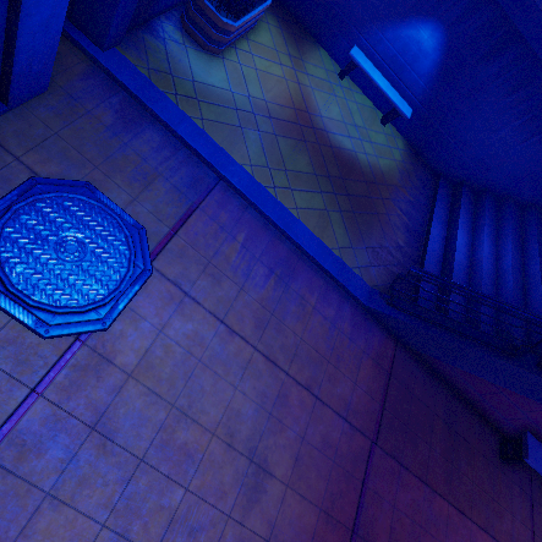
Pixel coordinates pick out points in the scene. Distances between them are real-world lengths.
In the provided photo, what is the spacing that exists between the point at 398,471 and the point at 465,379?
2.69 m

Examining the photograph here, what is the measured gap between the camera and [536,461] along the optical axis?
8.62 m

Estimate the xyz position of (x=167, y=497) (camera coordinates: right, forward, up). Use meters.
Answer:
(-1.25, 4.90, -2.70)

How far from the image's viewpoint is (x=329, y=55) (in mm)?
10890

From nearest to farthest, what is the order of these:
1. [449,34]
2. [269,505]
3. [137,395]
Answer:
[137,395]
[269,505]
[449,34]

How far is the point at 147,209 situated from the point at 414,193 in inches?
310

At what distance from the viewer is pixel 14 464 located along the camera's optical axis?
13.6ft

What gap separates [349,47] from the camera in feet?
34.6

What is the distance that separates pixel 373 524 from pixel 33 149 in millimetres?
7619

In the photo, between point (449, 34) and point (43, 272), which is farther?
point (449, 34)

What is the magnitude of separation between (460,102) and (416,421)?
27.4 feet

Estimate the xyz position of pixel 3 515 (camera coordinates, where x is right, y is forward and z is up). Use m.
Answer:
(-2.62, 3.99, -2.38)

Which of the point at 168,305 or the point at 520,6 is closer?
the point at 168,305

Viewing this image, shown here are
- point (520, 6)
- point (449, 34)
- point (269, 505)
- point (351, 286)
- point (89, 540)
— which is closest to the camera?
point (89, 540)

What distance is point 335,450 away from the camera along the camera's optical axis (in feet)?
21.6

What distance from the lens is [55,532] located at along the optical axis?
419 cm

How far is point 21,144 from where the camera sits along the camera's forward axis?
519 centimetres

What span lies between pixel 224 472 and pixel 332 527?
2017 millimetres

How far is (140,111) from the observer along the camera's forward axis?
21.3ft

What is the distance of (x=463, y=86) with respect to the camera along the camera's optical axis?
10.2 m

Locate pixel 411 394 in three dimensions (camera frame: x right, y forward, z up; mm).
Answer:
(2858, 8147, -2480)

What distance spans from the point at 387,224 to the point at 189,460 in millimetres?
6913

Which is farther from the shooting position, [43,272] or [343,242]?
[343,242]
